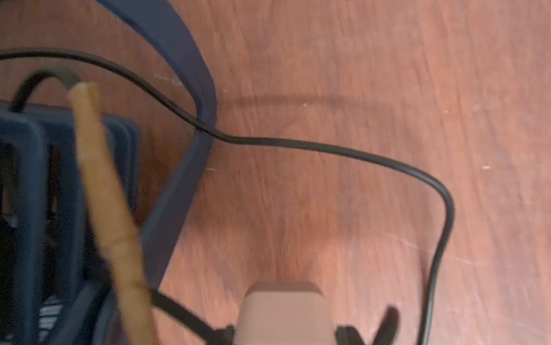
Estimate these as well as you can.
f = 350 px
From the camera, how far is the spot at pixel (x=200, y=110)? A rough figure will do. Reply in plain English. Relative to the camera, the spot at pixel (x=200, y=110) sits at a depth of 13 centimeters.
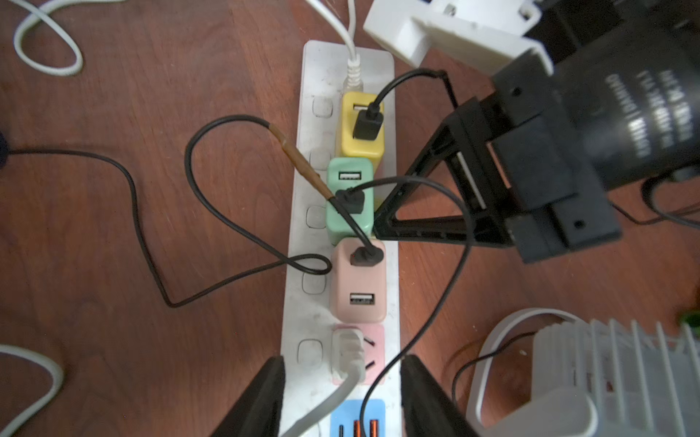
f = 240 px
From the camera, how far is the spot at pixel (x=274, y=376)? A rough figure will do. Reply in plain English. Relative to the camera, the spot at pixel (x=274, y=376) sits at a depth of 8 centimeters.
